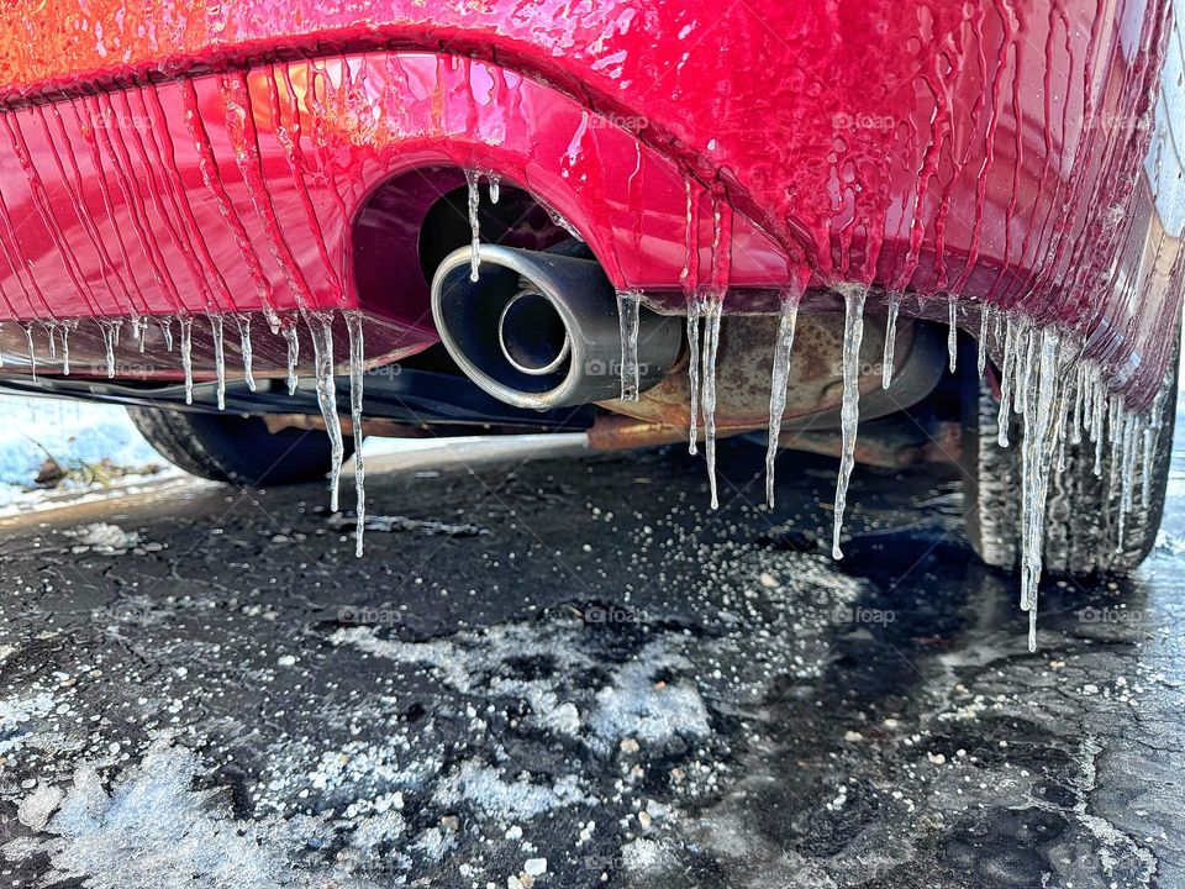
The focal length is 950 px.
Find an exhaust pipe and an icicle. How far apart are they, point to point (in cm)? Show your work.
Exhaust pipe: at (543, 329), depth ≈ 50.8 cm
Icicle: at (1038, 469), depth ≈ 61.3 cm
Offset across the image ≈ 32.4 cm
Depth offset = 61.3 − 50.8 = 10.5 cm
Distance = √(offset across the image² + depth offset²) = √(32.4² + 10.5²) = 34.1 cm
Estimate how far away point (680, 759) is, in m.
0.543
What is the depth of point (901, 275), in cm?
40.3
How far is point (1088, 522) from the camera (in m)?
0.773
